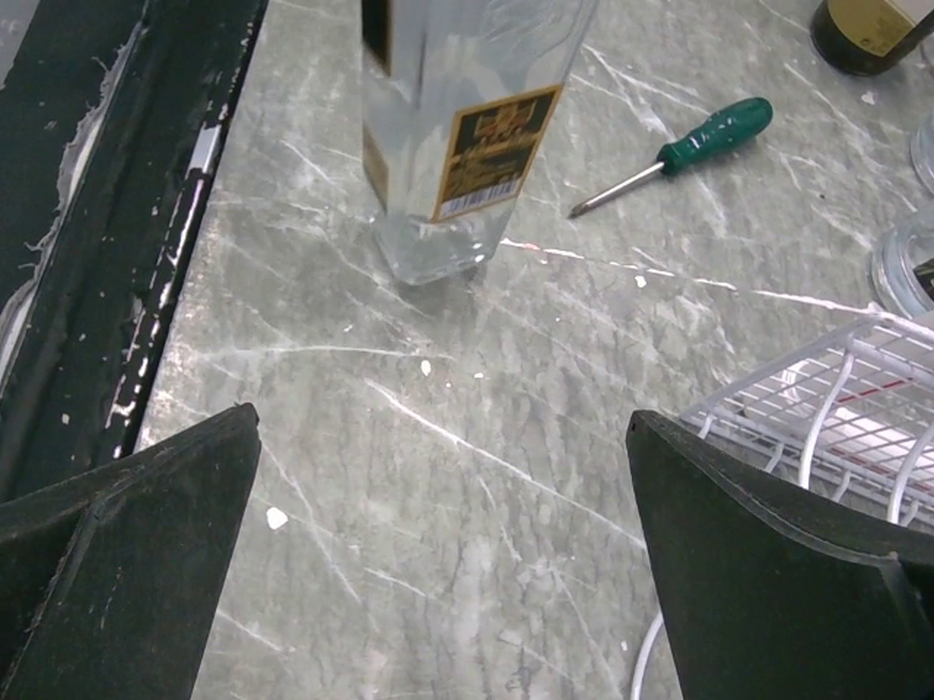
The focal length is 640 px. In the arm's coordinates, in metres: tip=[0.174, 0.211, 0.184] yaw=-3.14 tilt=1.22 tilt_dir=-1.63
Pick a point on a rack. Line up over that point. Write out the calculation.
Rack: at (901, 422)
Spot straight below the gripper: (391, 504)
Error right in the picture ≈ 0.223 m
Error up in the picture ≈ 0.033 m
Picture right, in the arm's axes = (cos(yaw), sin(yaw)) = (cos(-3.14), sin(-3.14)) = (-1.000, -0.002)
Picture up, in the arm's axes = (-sin(yaw), cos(yaw)) = (0.002, -1.000)
Move = error right × picture right + error up × picture up = 0.223 × (-1.000, -0.002) + 0.033 × (0.002, -1.000) = (-0.223, -0.033) m
Target = tip + move = (0.174, 0.211) + (-0.223, -0.033) = (-0.049, 0.178) m
Length of the move = √((-0.223)² + (-0.033)²) = 0.225 m
Already lined up (within 0.02 m)? 0.225 ≥ 0.02, so no
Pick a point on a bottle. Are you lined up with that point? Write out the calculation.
Bottle: at (467, 59)
Spot straight below the gripper: (391, 504)
Error right in the picture ≈ 0.008 m
Error up in the picture ≈ 0.126 m
Picture right, in the arm's axes = (cos(yaw), sin(yaw)) = (cos(-3.14), sin(-3.14)) = (-1.000, -0.002)
Picture up, in the arm's axes = (-sin(yaw), cos(yaw)) = (0.002, -1.000)
Move = error right × picture right + error up × picture up = 0.008 × (-1.000, -0.002) + 0.126 × (0.002, -1.000) = (-0.008, -0.126) m
Target = tip + move = (0.174, 0.211) + (-0.008, -0.126) = (0.166, 0.085) m
Length of the move = √((-0.008)² + (-0.126)²) = 0.126 m
Lined up (within 0.02 m)? 0.126 ≥ 0.02, so no
